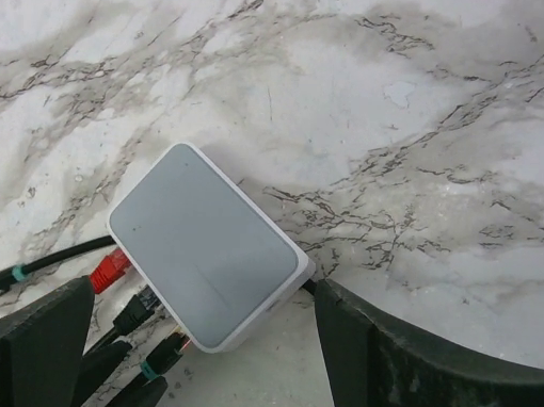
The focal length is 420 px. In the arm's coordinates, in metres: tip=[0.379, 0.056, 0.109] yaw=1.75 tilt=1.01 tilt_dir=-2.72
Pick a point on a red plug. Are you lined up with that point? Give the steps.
Red plug: at (113, 265)
Where the gripper would land, going straight down: (251, 286)
Offset right in the picture ≈ -0.084 m
Offset up in the picture ≈ 0.012 m
Picture right, in the arm's axes = (cos(yaw), sin(yaw)) = (cos(1.75), sin(1.75)) = (-0.178, 0.984)
Picture up, in the arm's axes = (-sin(yaw), cos(yaw)) = (-0.984, -0.178)
Move = offset right × picture right + offset up × picture up = -0.084 × (-0.178, 0.984) + 0.012 × (-0.984, -0.178) = (0.003, -0.085) m
Target = tip + move = (0.379, 0.056) + (0.003, -0.085) = (0.382, -0.029) m
Length of the move = √(0.003² + (-0.085)²) = 0.085 m
Lined up (within 0.02 m)? 0.085 ≥ 0.02, so no
